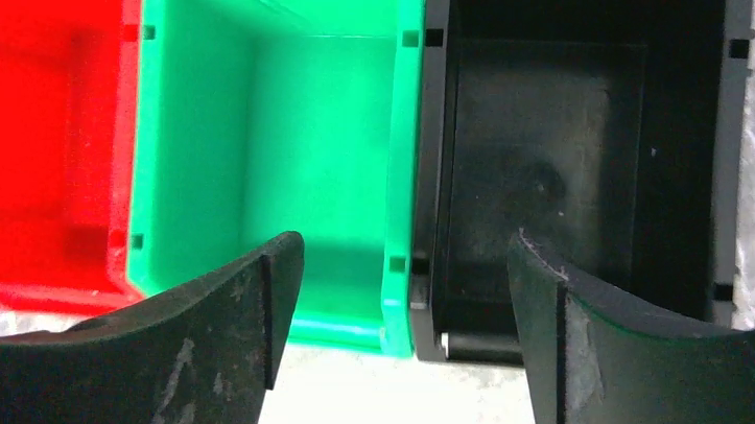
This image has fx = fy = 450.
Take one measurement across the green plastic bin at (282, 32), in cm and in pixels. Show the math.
Real span: about 11.8 cm
Edges: (137, 144), (414, 154)
Apparent span = sqrt((414 - 137)^2 + (154 - 144)^2) = 277 px
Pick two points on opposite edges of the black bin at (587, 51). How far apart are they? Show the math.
Real span: about 11.7 cm
Edges: (420, 148), (737, 165)
Apparent span = sqrt((737 - 420)^2 + (165 - 148)^2) = 317 px
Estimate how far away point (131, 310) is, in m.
0.09
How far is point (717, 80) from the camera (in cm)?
16.7
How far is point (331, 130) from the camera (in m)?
0.26
